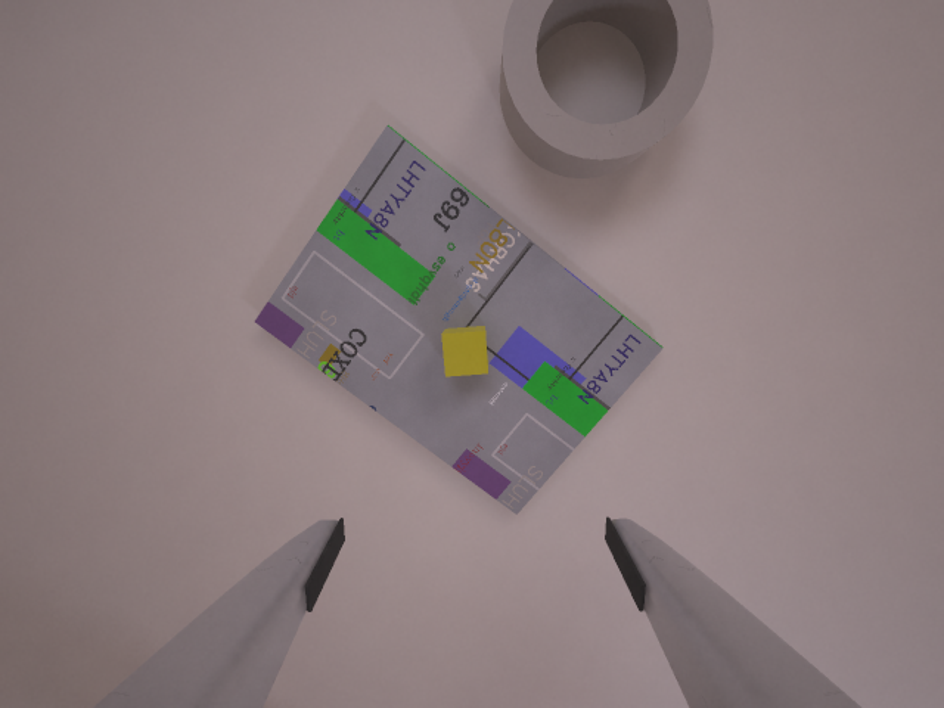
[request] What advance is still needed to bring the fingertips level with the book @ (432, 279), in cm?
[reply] 18.6 cm in the pointing direction.
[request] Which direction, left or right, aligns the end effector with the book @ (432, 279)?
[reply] left
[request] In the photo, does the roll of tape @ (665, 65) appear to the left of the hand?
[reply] no
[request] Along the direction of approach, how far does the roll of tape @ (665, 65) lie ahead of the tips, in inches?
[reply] The roll of tape @ (665, 65) is 6.4 in ahead.
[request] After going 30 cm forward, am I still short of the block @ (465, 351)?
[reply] no
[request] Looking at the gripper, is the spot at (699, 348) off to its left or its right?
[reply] Right, judging by the image.
